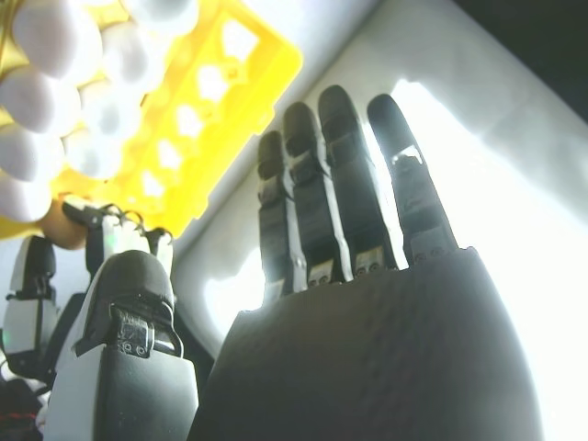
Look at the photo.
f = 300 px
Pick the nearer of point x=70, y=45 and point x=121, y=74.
Point x=70, y=45.
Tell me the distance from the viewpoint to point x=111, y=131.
19.7 centimeters.
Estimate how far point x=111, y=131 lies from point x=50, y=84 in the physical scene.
4.6 centimeters.
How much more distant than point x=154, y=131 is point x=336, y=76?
34.9 centimeters.
